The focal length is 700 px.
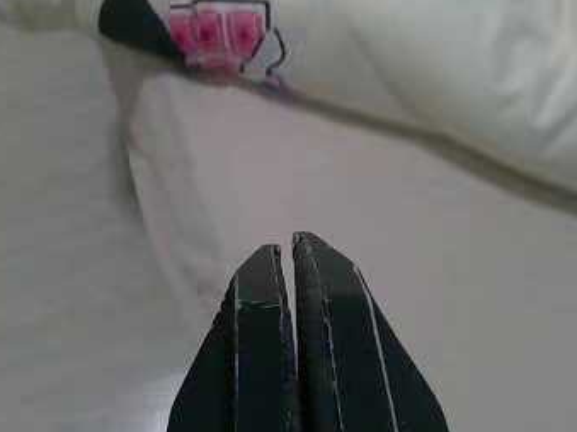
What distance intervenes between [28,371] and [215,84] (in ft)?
1.745

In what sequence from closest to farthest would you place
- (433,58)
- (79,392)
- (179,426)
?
(179,426) → (433,58) → (79,392)

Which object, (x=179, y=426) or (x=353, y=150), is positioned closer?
(x=179, y=426)

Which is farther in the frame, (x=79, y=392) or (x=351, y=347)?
(x=79, y=392)

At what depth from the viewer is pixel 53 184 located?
92.6cm

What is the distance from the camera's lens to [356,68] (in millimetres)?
402

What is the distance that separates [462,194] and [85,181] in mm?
633

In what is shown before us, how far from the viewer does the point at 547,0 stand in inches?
14.43

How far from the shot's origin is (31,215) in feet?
2.981

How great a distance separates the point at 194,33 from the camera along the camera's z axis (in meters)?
0.429

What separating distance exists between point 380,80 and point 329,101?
0.043 metres

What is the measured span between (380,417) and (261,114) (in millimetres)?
388

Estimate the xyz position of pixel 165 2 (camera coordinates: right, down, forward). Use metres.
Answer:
(-0.076, -0.134, 0.422)

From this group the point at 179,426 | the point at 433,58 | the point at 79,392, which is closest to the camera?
the point at 179,426

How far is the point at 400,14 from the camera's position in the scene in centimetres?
38.0

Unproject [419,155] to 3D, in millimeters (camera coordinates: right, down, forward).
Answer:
(79, -37, 431)

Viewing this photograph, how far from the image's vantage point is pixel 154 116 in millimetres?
479

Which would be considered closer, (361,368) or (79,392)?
(361,368)

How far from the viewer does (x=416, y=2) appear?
379mm

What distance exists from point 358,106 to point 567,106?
115 millimetres

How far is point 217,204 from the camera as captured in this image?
430 mm

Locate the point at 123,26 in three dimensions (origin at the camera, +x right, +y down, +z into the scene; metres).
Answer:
(-0.110, -0.127, 0.449)

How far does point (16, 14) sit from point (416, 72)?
305mm
